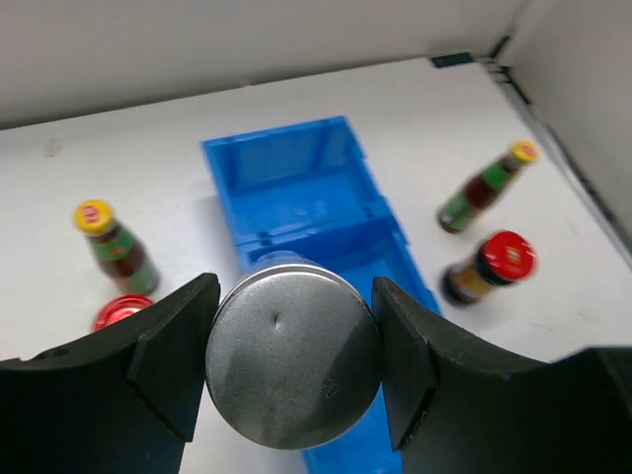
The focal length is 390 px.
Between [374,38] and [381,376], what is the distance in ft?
2.400

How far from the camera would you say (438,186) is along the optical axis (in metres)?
0.664

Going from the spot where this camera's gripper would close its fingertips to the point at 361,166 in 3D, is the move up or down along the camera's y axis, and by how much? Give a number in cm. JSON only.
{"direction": "up", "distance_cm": 12.9}

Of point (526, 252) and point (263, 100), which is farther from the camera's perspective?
point (263, 100)

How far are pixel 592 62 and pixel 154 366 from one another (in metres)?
0.919

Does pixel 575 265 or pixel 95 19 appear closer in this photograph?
pixel 95 19

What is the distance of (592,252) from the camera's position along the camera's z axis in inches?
25.90

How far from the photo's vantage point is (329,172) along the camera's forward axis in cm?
63.5

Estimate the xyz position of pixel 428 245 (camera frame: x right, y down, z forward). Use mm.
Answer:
(189, 7, 611)

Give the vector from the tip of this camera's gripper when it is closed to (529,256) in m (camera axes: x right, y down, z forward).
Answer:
(0.276, 0.002, 0.320)

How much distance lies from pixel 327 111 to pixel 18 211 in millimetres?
503

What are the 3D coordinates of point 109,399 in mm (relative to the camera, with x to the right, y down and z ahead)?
(-37, 29, 71)

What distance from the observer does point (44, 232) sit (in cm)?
52.2

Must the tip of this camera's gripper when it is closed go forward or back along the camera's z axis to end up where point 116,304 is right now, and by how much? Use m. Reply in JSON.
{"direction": "forward", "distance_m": 0.220}

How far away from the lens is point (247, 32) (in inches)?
23.82

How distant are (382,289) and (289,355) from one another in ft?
0.120

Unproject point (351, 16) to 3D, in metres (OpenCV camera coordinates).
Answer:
(0.072, -0.379, 0.650)

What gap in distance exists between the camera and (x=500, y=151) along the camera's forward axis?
72.1 centimetres

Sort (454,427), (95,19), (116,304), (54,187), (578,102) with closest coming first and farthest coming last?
1. (454,427)
2. (116,304)
3. (95,19)
4. (54,187)
5. (578,102)

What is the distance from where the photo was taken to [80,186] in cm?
55.8

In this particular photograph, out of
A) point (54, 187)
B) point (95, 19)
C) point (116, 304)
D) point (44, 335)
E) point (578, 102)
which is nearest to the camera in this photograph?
point (116, 304)

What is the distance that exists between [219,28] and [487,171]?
44.3 cm

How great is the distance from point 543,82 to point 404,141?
38.7cm

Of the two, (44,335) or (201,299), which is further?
(44,335)

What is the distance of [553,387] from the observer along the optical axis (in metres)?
0.042

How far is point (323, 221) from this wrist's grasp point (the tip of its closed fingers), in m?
0.324

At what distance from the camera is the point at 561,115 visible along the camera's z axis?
2.624 feet
